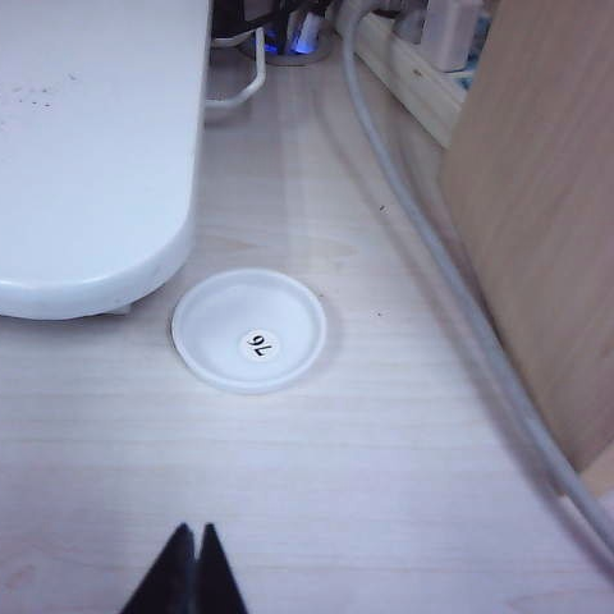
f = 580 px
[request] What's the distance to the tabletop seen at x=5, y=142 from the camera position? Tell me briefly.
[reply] Depth: 25.7 cm.
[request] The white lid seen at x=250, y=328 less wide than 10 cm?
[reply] yes
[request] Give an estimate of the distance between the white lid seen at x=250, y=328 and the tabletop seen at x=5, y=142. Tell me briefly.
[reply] I'd say 13.6 cm.
